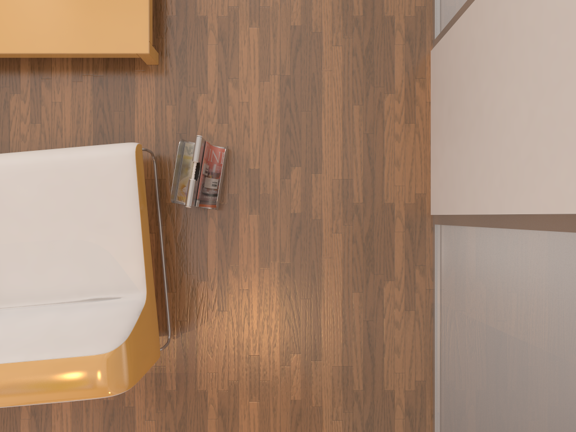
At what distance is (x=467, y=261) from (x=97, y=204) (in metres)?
1.33

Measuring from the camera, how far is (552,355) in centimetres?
119

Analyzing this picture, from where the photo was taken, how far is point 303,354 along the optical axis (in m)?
2.13

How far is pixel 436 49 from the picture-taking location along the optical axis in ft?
6.74

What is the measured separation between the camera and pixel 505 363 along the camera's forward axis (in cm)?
144

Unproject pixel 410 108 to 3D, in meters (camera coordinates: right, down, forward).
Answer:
(0.52, -0.46, 2.13)

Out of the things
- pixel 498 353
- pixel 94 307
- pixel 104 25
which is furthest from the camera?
pixel 104 25

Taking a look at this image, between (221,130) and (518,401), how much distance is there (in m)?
1.48

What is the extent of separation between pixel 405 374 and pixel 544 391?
95 cm

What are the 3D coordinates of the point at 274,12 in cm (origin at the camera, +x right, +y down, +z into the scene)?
(-6, -87, 213)

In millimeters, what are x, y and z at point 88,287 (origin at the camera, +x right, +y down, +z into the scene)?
(-711, 253, 1774)

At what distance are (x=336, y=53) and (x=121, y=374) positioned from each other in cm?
151

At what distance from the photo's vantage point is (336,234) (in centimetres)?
213

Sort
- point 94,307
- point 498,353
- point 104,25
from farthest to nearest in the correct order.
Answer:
point 104,25
point 94,307
point 498,353

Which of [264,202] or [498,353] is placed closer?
[498,353]

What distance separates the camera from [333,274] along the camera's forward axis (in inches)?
83.9

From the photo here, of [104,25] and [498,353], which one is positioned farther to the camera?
[104,25]

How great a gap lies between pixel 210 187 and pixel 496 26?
1230 mm

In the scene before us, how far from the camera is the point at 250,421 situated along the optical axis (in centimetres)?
213

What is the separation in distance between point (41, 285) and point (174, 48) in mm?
1100

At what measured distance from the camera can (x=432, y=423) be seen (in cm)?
213

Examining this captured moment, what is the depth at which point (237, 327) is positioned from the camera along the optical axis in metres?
2.13

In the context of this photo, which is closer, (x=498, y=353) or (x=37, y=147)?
(x=498, y=353)
